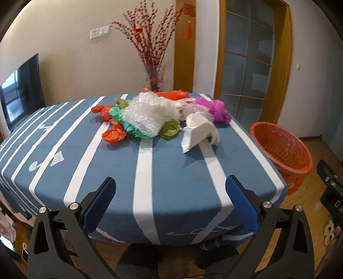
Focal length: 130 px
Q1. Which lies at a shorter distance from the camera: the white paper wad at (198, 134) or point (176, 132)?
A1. That's the white paper wad at (198, 134).

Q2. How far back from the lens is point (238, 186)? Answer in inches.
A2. Depth: 3.5 inches.

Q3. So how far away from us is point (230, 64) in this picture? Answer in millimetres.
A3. 1187 millimetres from the camera.

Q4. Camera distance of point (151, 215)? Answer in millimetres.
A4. Estimated at 165 millimetres.

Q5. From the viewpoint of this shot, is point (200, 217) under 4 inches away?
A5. no

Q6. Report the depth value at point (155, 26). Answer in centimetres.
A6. 69.2 centimetres or so.

